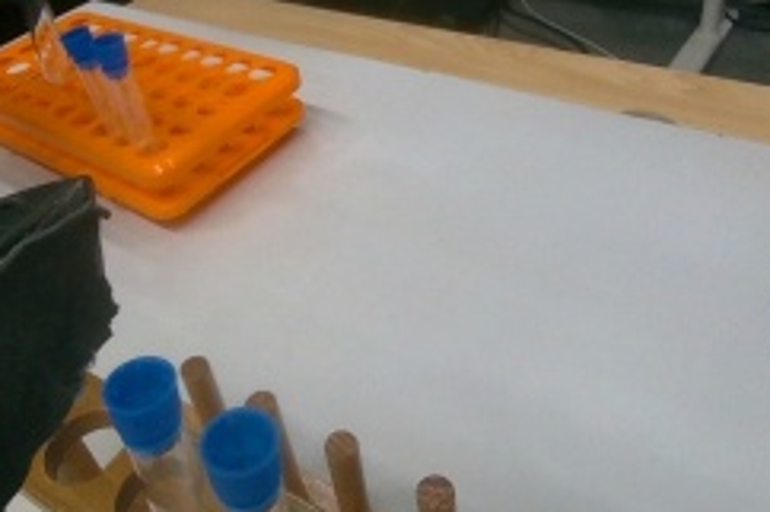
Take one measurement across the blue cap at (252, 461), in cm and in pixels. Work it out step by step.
Actual span ≈ 1.5 cm
Edges: (206, 465), (278, 459)
Apparent span = √((278 − 206)² + (465 − 459)²) = 72 px
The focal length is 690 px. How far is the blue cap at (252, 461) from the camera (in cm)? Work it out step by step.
Depth = focal length × actual span ÷ apparent span = 690 × 1.5 ÷ 72 = 14.4 cm
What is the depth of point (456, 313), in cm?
31.9
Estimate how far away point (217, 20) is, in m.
0.67
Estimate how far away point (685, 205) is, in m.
0.35
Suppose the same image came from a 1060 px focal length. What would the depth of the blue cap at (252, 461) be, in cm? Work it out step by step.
Depth = focal length × actual span ÷ apparent span = 1060 × 1.5 ÷ 72 = 22.1 cm
